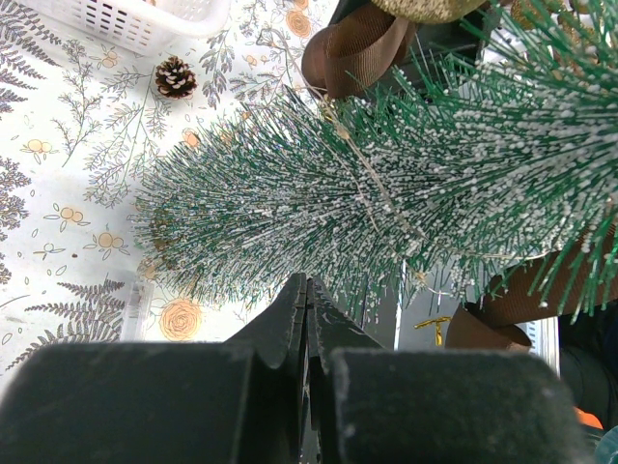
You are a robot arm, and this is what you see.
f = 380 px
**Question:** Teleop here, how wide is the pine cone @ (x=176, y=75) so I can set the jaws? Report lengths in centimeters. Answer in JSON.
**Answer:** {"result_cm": 3.8}

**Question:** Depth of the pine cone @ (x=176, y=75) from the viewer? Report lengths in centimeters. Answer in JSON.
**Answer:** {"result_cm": 35.9}

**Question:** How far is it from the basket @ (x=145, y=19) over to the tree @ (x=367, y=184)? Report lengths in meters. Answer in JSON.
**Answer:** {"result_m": 0.243}

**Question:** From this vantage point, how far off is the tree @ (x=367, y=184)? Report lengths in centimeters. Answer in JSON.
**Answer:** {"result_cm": 14.3}

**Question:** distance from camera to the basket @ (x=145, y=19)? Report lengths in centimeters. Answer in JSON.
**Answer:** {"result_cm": 27.7}

